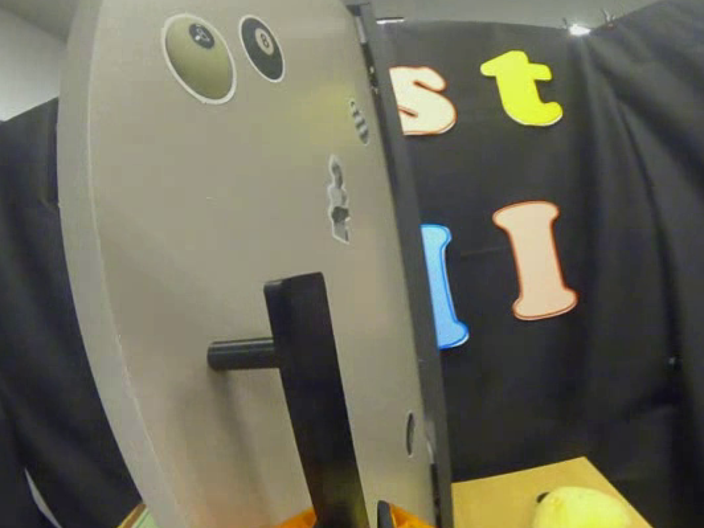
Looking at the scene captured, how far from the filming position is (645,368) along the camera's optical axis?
80.1 cm

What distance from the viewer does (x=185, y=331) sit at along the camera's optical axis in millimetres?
100

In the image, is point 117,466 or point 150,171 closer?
point 150,171

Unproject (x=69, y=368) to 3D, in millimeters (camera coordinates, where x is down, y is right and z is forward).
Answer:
(237, -643, 773)

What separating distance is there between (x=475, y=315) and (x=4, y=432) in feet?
4.001

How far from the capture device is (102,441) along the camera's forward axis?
0.781 m

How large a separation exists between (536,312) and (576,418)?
339 mm

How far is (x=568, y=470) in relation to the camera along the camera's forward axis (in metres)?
0.745

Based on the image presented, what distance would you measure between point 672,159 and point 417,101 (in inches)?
24.43

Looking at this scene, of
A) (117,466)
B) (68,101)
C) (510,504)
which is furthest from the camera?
(117,466)

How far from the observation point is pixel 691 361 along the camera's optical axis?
26.51 inches

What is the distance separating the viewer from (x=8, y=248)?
762 millimetres

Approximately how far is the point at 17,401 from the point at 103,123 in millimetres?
1065

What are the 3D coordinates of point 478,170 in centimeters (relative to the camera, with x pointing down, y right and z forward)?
(-26.3, 29.7, 95.9)

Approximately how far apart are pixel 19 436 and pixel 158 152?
111.2 cm

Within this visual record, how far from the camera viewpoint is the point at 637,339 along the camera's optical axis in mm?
824

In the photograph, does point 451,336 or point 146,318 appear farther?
point 451,336

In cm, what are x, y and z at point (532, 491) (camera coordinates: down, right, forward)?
(51.3, 37.8, 68.8)

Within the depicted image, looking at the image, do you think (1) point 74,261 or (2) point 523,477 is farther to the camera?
(2) point 523,477

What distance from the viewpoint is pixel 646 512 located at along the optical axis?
72.9cm

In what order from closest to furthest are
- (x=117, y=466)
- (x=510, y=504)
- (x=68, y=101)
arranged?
(x=68, y=101) < (x=510, y=504) < (x=117, y=466)

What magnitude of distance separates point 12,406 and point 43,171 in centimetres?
64.8

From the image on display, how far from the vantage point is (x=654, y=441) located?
764 mm
